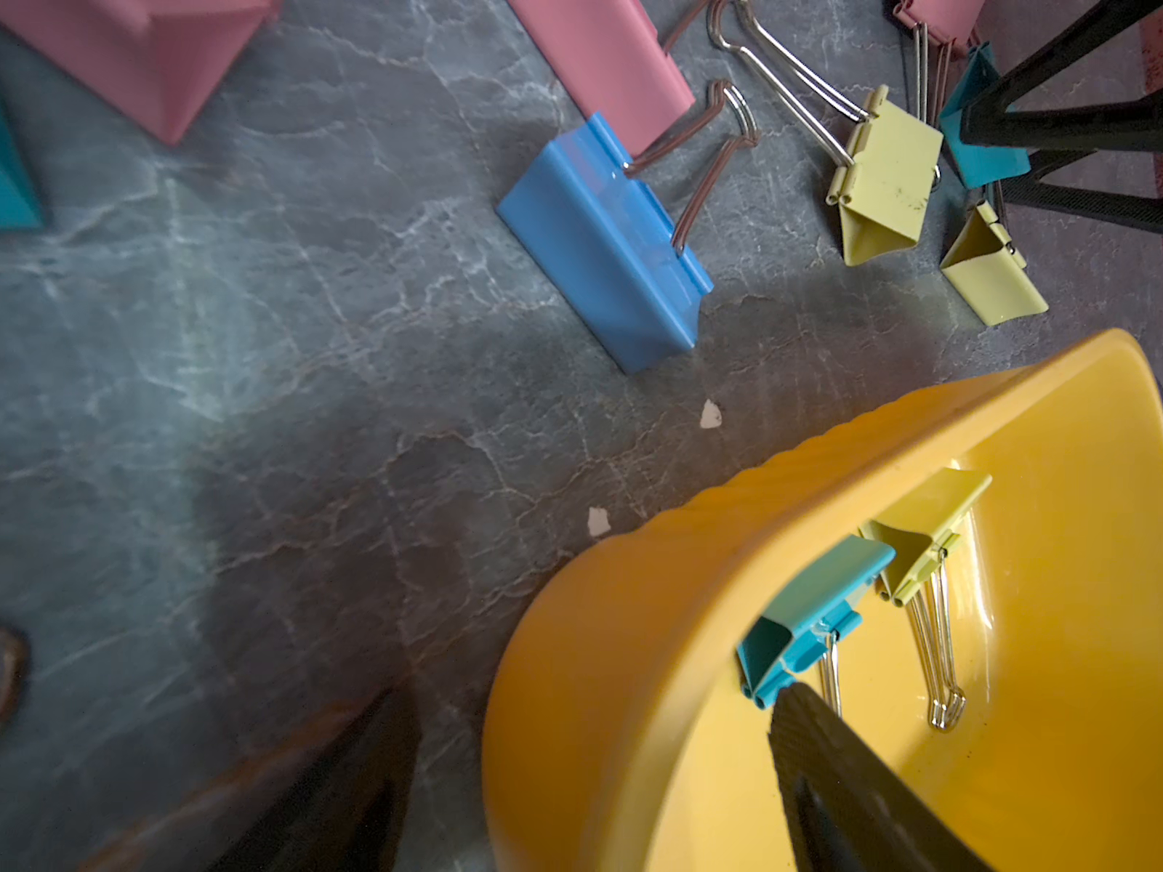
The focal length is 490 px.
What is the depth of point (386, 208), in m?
0.10
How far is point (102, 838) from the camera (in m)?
0.07
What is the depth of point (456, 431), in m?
0.11
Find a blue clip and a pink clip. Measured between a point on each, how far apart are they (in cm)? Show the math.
Blue clip: pixel (810, 612), depth ≈ 12.8 cm
Pink clip: pixel (597, 38), depth ≈ 11.9 cm
Offset in the image plane ≈ 14.5 cm
Depth offset = 12.8 − 11.9 = 0.9 cm
Distance = √(offset in the image plane² + depth offset²) = √(14.5² + 0.9²) = 14.5 cm
